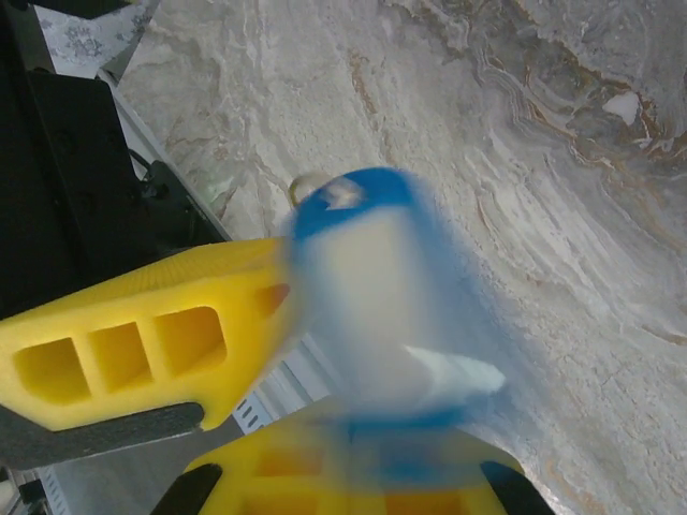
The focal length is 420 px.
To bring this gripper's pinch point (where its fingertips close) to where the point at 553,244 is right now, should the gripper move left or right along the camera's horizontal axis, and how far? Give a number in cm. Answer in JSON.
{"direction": "right", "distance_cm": 14.4}

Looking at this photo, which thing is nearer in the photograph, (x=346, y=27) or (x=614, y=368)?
(x=614, y=368)

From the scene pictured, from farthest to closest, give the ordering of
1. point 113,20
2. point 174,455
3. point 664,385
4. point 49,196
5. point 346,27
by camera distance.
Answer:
1. point 113,20
2. point 174,455
3. point 346,27
4. point 664,385
5. point 49,196

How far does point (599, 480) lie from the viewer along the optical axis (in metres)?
0.268

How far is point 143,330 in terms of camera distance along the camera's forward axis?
0.065m

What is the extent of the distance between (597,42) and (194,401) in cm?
33.7

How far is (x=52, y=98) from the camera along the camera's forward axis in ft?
0.341

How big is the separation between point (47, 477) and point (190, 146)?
53.1cm

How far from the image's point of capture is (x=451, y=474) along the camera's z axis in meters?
0.060

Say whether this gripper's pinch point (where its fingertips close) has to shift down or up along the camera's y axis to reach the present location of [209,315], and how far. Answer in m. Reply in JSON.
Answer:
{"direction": "up", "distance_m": 0.025}

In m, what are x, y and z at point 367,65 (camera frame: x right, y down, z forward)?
(0.020, -0.172, 0.373)

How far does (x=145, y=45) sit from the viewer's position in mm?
547

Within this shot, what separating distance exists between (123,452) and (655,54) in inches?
25.90

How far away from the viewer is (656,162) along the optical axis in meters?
0.262

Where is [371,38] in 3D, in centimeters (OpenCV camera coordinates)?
(2.4, -19.7, 37.3)

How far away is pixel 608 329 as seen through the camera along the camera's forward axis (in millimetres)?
270

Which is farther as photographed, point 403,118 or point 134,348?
point 403,118

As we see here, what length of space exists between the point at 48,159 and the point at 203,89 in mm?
427

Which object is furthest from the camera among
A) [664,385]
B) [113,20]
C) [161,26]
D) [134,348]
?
[113,20]

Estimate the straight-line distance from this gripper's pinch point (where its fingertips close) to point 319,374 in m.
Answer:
0.299

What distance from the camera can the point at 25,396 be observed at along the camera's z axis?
0.067 meters

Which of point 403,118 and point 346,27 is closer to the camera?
point 403,118

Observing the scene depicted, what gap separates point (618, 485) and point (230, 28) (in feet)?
1.778

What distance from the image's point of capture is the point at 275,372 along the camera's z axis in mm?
408

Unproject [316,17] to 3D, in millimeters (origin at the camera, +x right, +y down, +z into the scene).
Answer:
(-28, -235, 406)

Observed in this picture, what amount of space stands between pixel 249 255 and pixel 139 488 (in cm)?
55.6

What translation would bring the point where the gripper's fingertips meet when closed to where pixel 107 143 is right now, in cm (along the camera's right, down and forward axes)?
(-6.8, -6.8, 2.5)
